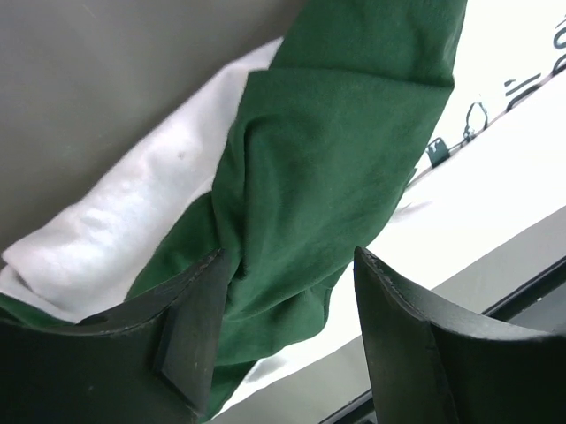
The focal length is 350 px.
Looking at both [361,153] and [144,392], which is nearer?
[144,392]

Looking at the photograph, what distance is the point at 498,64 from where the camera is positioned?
21.9 centimetres

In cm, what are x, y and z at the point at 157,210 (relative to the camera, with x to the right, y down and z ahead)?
(-6.4, -0.1, 17.0)

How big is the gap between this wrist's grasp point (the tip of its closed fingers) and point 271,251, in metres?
0.028

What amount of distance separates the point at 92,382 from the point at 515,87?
0.280 m

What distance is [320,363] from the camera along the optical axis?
1.035 feet

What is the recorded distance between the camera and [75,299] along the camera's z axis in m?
0.166

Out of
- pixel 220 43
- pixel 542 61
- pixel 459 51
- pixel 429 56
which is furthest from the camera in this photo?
pixel 542 61

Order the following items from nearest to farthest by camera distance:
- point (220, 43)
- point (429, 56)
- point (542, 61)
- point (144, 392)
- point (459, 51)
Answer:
point (144, 392) → point (429, 56) → point (220, 43) → point (459, 51) → point (542, 61)

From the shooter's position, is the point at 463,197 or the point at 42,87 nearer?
the point at 42,87

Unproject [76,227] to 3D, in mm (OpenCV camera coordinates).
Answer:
(-99, 7, 161)

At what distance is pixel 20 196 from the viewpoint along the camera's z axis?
0.580ft

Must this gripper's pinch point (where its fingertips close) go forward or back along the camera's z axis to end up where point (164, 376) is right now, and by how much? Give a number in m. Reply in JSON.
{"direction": "back", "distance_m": 0.074}

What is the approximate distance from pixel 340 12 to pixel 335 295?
0.639 feet

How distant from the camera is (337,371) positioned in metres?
0.329

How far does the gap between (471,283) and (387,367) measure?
0.901 ft

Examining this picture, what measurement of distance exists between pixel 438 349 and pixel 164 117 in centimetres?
16.6

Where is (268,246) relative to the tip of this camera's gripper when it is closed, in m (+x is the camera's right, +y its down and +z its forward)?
(-0.010, -0.002, 0.024)

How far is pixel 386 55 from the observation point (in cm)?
14.7

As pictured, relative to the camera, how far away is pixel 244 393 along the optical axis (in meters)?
0.271

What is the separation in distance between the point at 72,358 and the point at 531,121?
299mm

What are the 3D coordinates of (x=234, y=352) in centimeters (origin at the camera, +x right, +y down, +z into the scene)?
(-3.7, 9.9, 24.4)

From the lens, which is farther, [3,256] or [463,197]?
[463,197]

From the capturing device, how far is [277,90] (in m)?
0.145

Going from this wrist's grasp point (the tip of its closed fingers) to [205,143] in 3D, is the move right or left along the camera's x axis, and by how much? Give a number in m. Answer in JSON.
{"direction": "left", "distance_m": 0.040}

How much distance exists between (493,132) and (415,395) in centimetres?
22.7

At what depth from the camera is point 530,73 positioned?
0.753ft
